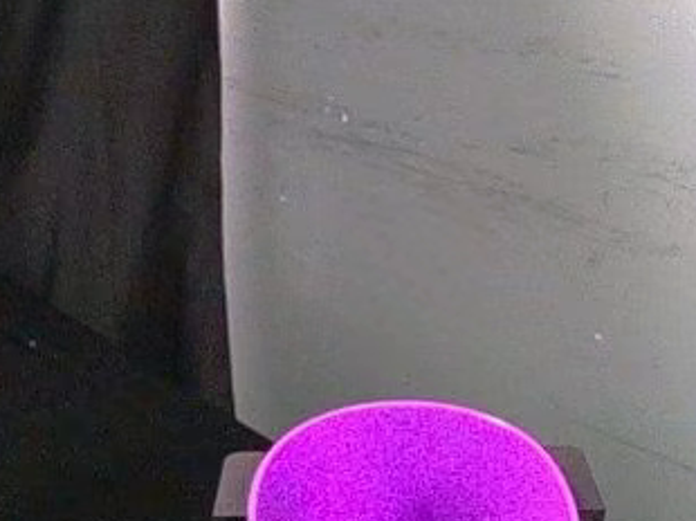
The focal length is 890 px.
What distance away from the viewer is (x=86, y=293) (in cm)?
104.8

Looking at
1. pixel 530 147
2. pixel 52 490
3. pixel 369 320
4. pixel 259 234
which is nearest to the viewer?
pixel 52 490

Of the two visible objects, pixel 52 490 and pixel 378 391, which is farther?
pixel 378 391

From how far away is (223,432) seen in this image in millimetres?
688

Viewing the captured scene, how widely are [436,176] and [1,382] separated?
438 mm

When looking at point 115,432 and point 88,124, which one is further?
point 88,124

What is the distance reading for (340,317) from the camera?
101.5cm

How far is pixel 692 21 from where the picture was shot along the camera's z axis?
68.4cm

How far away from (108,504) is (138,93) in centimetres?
52.5

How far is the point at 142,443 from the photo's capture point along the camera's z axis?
668 mm

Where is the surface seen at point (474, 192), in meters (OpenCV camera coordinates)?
(0.122, -0.067, 0.854)

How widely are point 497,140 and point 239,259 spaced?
411 mm

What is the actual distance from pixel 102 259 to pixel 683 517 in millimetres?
669

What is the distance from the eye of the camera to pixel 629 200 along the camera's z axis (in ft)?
2.474

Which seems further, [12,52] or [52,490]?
[12,52]

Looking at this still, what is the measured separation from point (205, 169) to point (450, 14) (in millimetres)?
320

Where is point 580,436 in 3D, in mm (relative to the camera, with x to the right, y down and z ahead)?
(215, 162, 844)

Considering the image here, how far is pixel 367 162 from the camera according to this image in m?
0.934

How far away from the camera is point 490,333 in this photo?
88.3 centimetres

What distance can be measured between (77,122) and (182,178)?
5.39 inches

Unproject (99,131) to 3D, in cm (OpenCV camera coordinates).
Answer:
(-28.3, -14.8, 99.8)

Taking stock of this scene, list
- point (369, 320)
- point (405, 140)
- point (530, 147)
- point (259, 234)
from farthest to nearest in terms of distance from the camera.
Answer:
point (259, 234), point (369, 320), point (405, 140), point (530, 147)

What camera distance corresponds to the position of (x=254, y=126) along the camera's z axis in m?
1.033
